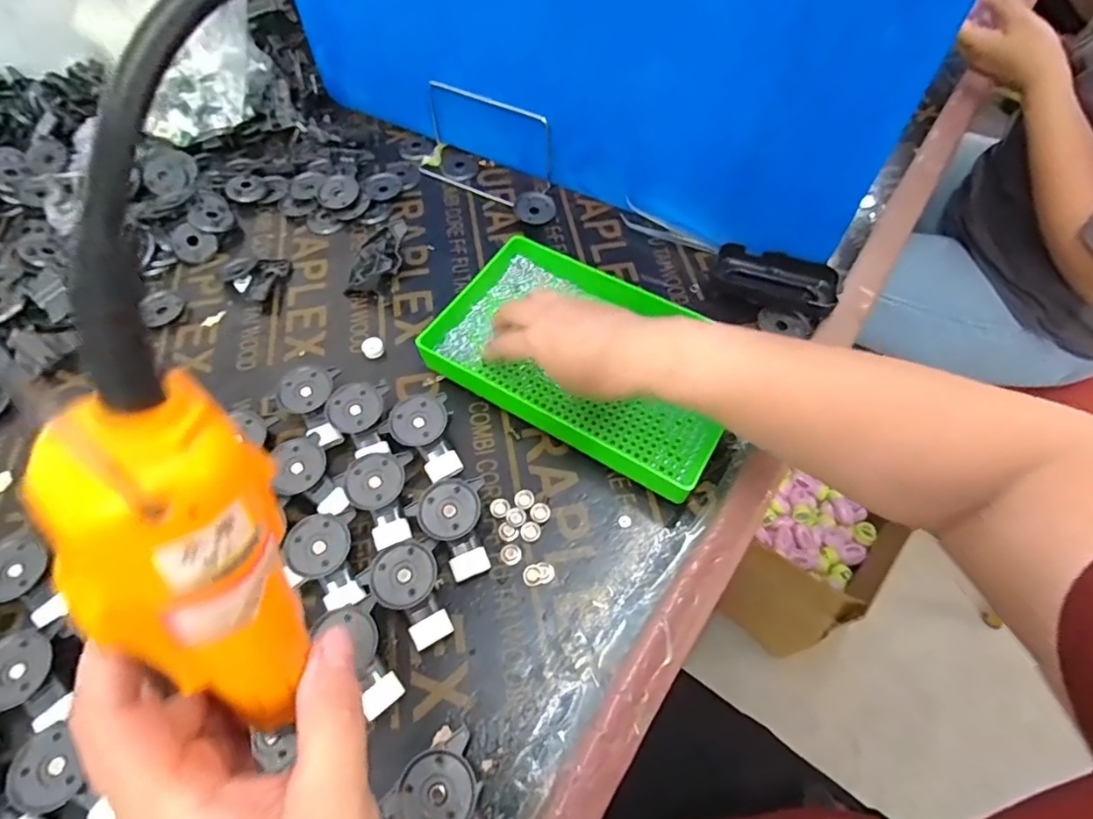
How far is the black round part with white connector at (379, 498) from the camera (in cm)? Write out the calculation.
Edges: (365, 455), (399, 543)
True span ≈ 6.8 cm
Span in the image = √((399 - 365)² + (543 - 455)²) = 94 px
Focal length ≈ 560 px
Distance = focal length × true span / span in the image = 560 × 6.8 / 94 = 40.5 cm
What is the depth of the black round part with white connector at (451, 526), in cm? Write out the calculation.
Edges: (436, 483), (476, 576)
True span ≈ 7.2 cm
Span in the image = √((476 - 436)² + (576 - 483)²) = 101 px
Distance = focal length × true span / span in the image = 560 × 7.2 / 101 = 39.9 cm
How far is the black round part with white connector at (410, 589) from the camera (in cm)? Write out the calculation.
Edges: (386, 548), (442, 639)
True span ≈ 7.1 cm
Span in the image = √((442 - 386)² + (639 - 548)²) = 107 px
Distance = focal length × true span / span in the image = 560 × 7.1 / 107 = 37.2 cm
